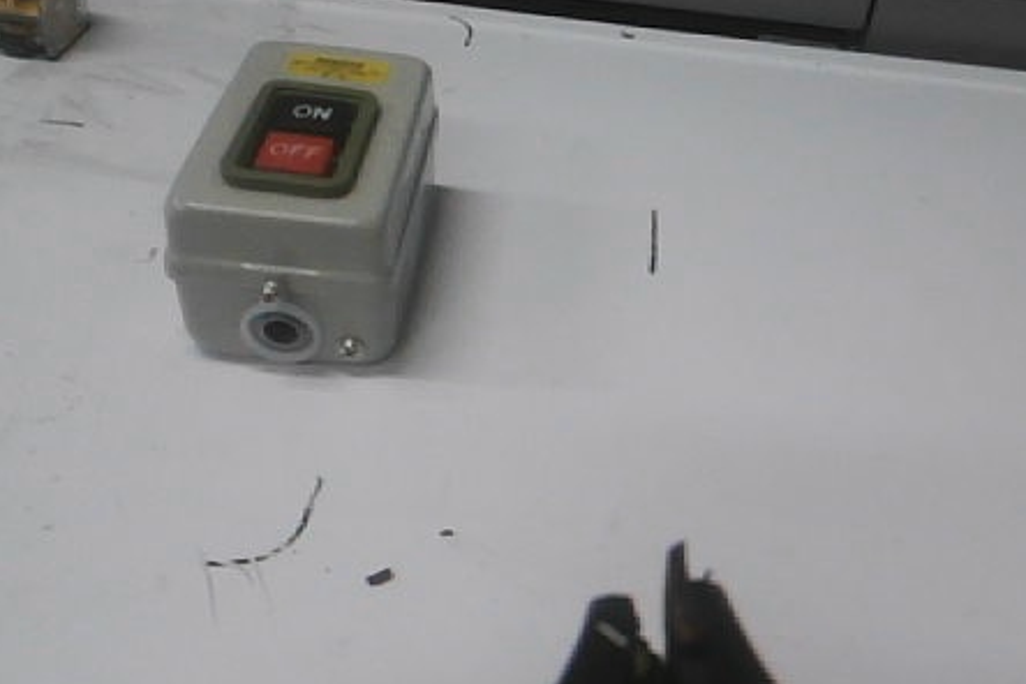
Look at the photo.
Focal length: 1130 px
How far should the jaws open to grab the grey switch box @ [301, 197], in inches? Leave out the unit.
2.8
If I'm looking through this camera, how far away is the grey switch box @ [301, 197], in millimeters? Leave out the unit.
296
